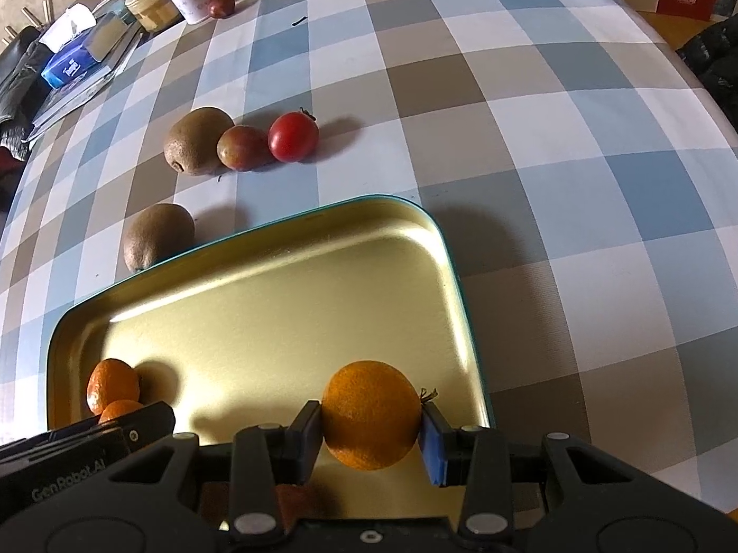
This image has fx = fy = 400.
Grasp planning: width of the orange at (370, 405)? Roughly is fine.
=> 34 mm
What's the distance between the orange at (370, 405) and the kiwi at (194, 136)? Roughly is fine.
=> 246 mm
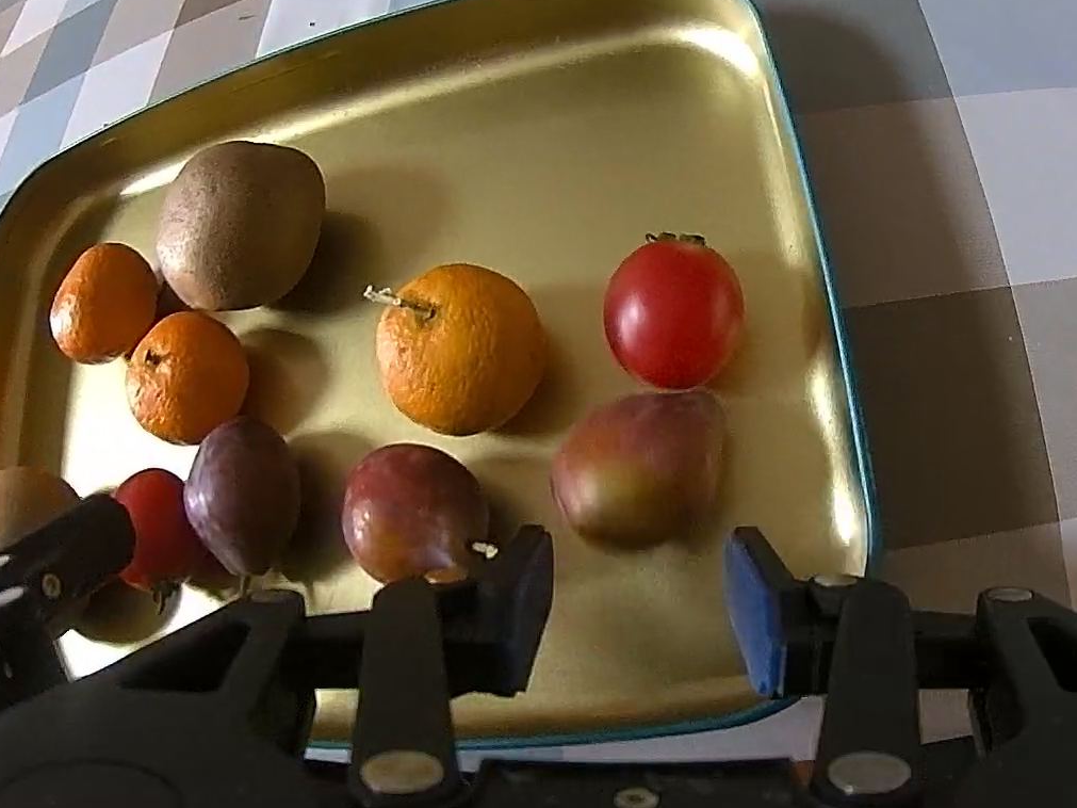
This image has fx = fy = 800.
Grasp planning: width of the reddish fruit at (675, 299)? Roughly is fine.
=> 33 mm
